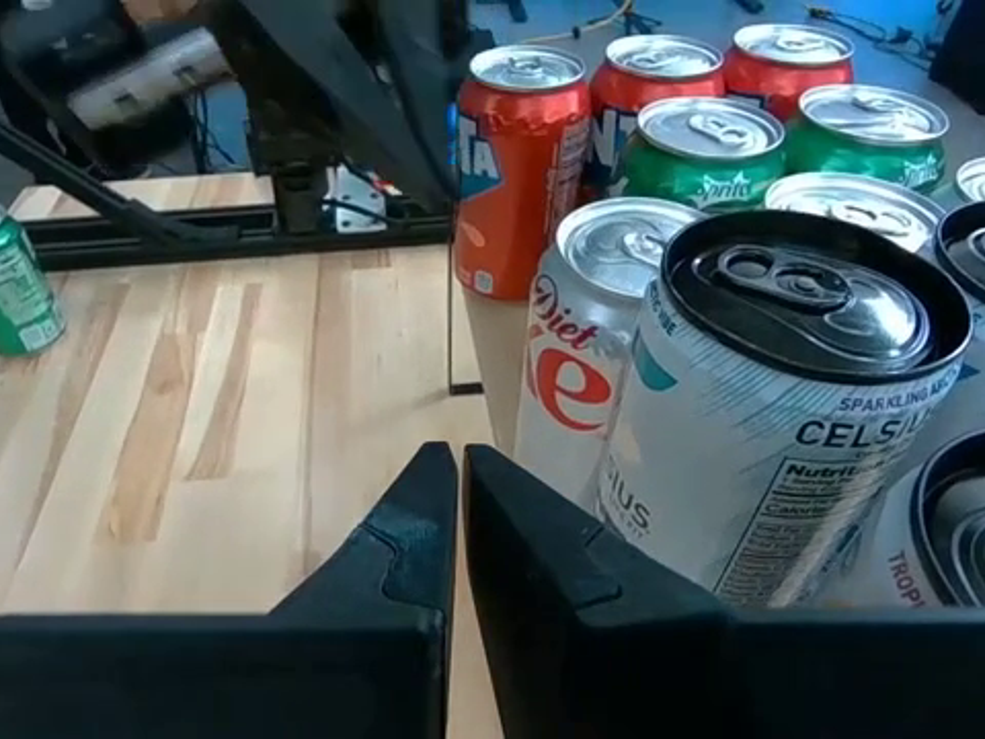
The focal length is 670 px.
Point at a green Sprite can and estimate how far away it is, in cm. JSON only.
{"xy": [704, 157], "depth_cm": 24.2}
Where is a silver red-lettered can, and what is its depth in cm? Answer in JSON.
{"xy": [604, 255], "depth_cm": 20.1}
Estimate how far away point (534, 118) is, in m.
0.303
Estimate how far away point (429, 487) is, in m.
0.087
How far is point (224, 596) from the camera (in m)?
0.411
